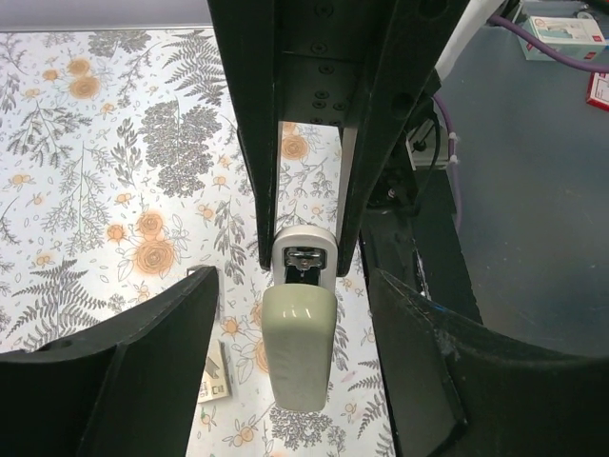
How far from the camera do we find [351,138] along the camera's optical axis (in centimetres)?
15.6

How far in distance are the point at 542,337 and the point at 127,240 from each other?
0.477 metres

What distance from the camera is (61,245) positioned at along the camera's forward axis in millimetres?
417

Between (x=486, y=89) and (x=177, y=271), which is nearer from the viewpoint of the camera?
(x=177, y=271)

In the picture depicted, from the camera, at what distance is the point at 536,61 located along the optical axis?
0.585 meters

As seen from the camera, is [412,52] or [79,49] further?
[79,49]

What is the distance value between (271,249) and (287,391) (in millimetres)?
64

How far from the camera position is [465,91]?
1.805ft

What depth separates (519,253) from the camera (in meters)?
0.448

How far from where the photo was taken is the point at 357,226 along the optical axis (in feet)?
0.520

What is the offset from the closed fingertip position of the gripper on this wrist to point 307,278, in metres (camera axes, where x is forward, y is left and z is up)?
(0.009, -0.006, -0.002)

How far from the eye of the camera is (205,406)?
36.0cm

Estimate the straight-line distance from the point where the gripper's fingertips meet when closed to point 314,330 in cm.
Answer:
2.6

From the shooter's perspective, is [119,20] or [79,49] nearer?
[79,49]

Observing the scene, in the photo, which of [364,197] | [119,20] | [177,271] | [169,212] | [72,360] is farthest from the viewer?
[119,20]

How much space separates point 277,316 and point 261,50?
89 millimetres

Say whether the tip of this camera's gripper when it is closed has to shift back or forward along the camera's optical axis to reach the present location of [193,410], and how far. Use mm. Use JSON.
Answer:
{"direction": "back", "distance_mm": 31}

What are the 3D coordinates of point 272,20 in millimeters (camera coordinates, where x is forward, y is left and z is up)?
(114, 7, 65)

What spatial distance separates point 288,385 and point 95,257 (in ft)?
1.109

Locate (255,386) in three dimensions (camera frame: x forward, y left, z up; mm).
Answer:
(370, 41, -153)

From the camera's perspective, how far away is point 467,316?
411 millimetres

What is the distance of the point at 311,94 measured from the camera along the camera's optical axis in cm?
16.9

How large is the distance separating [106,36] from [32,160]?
0.228m

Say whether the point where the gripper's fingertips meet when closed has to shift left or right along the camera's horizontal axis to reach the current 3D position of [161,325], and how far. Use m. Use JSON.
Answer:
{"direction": "left", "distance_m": 0.031}

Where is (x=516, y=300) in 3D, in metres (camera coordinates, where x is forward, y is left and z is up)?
(0.424, -0.251, -0.078)

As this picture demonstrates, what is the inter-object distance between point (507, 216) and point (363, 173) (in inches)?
15.77

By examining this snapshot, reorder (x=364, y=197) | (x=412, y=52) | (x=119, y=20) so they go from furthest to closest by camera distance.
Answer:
(x=119, y=20) > (x=364, y=197) > (x=412, y=52)
